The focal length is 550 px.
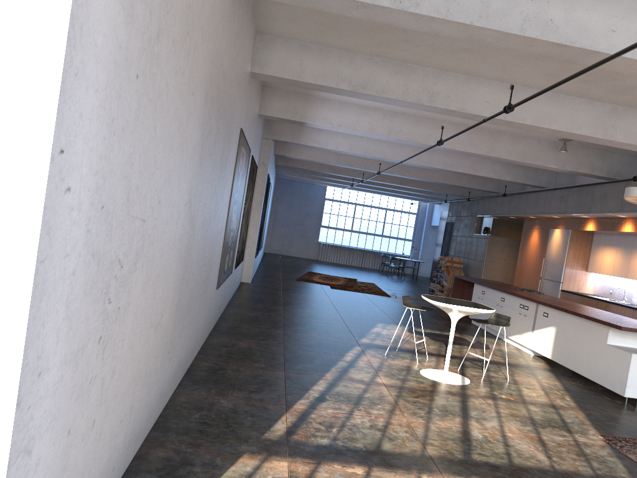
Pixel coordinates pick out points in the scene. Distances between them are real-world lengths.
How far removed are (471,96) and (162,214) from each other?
5580 mm

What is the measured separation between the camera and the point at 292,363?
6.35 m

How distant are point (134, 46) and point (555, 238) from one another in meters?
12.6

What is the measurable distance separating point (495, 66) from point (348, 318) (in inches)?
202

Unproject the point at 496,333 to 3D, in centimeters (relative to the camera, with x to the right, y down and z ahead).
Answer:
(308, 164, 1097)

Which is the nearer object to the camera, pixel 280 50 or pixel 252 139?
pixel 280 50

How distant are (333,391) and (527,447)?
186 centimetres

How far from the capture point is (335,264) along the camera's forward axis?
25491 mm

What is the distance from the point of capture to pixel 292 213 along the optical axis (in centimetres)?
2619

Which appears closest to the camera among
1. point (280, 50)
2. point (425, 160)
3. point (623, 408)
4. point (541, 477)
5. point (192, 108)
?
point (192, 108)

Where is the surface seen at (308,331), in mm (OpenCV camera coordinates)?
(-512, 1222, 8380)

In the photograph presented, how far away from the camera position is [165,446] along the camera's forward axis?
12.0 feet

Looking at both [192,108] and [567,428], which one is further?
[567,428]

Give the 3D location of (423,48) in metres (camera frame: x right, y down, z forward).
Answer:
(1.00, -2.50, 6.80)

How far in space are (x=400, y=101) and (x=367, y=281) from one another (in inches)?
470

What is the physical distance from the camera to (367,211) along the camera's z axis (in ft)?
87.6

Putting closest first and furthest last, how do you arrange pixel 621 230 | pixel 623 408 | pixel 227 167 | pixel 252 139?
pixel 227 167 → pixel 623 408 → pixel 252 139 → pixel 621 230

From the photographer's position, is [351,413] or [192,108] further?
[351,413]

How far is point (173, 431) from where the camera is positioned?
391 centimetres

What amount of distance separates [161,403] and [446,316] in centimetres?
946

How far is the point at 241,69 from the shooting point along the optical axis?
6138 mm

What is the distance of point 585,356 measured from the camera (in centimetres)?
778

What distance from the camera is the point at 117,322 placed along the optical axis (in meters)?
2.57
